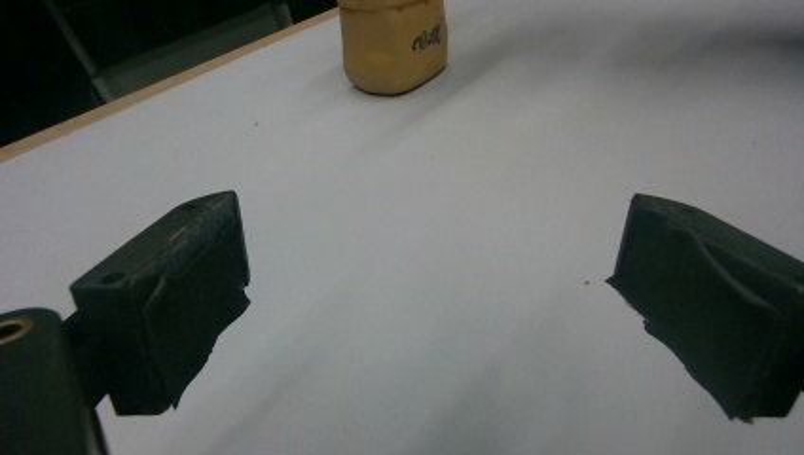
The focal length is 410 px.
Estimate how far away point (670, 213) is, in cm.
7.9
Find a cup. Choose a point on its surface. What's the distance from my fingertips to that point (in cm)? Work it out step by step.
Where the fingertips would meet: pixel (438, 234), depth ≈ 11.2 cm
Cup: pixel (393, 44), depth ≈ 28.3 cm
Ahead = object depth - fingertip depth = 28.3 - 11.2 = 17.1 cm
Right of the fingertips ≈ -1.6 cm
Down from the fingertips ≈ -12.8 cm
Straight-line distance = √(ahead² + right² + down²) = √(17.1² + (-1.6)² + (-12.8)²) = 21.4 cm
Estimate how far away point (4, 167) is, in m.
0.31
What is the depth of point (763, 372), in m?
0.06
